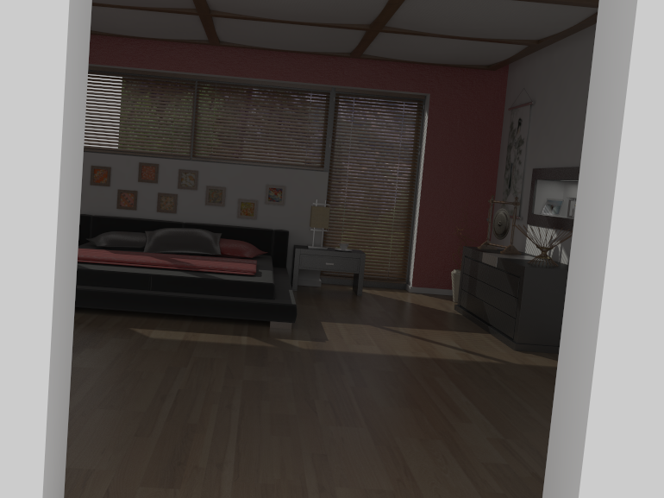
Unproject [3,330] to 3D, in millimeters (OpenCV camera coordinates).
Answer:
(-708, 175, 1616)

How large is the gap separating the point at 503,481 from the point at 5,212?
215 cm

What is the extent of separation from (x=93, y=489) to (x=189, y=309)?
9.88ft

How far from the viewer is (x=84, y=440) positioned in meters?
2.95

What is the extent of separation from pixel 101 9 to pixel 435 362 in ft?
13.0

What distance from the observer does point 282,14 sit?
5791 mm

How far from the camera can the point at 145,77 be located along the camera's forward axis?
7963 millimetres

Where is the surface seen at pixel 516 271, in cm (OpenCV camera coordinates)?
(136, 16, 569)

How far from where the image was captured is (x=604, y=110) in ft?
5.87

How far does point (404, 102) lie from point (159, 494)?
6379mm

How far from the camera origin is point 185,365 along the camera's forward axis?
4.26 m

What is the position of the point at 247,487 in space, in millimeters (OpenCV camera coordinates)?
(-294, 833, 2662)

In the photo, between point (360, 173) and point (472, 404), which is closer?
point (472, 404)

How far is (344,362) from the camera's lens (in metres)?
4.70

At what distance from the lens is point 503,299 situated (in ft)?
19.5

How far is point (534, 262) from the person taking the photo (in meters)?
5.95

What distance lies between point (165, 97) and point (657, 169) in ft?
22.6

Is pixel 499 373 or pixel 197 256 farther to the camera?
pixel 197 256

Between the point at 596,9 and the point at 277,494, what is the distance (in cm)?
409

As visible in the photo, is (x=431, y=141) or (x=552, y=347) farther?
(x=431, y=141)

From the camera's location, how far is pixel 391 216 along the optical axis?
8.38 metres

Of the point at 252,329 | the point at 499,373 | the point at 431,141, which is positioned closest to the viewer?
the point at 499,373

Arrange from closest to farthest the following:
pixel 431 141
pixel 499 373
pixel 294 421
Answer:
1. pixel 294 421
2. pixel 499 373
3. pixel 431 141
